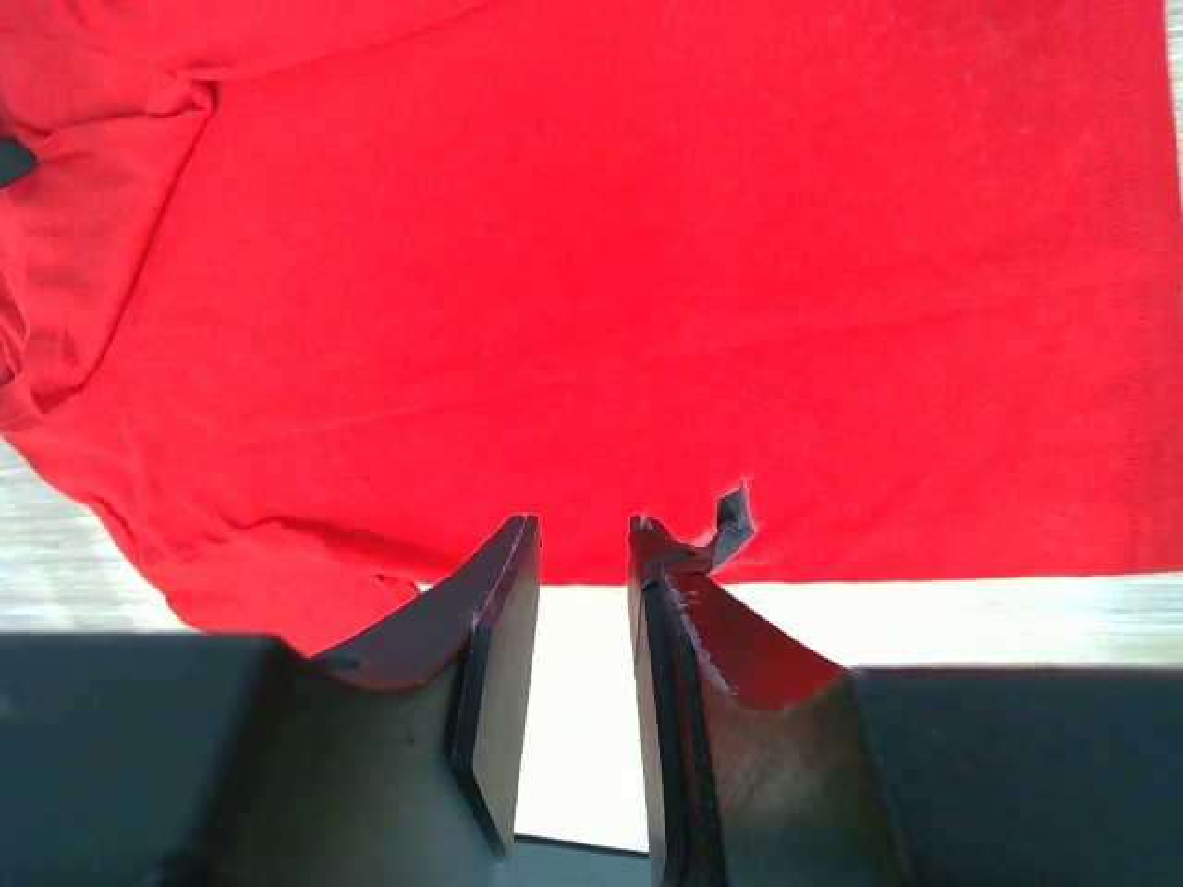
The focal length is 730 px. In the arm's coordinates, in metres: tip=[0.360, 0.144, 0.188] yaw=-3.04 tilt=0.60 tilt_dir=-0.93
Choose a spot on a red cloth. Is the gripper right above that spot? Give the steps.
Red cloth: at (581, 267)
Where the gripper would land: (726, 346)
Error right in the picture ≈ -0.063 m
Error up in the picture ≈ 0.030 m
Picture right, in the arm's axes = (cos(yaw), sin(yaw)) = (cos(-3.04), sin(-3.04)) = (-0.995, -0.101)
Picture up, in the arm's axes = (-sin(yaw), cos(yaw)) = (0.101, -0.995)
Move = error right × picture right + error up × picture up = -0.063 × (-0.995, -0.101) + 0.030 × (0.101, -0.995) = (0.066, -0.023) m
Goal = tip + move = (0.360, 0.144) + (0.066, -0.023) = (0.426, 0.121) m
Distance to move = √(0.066² + (-0.023)²) = 0.070 m
Lined up (within 0.02 m)? 0.070 ≥ 0.02, so no
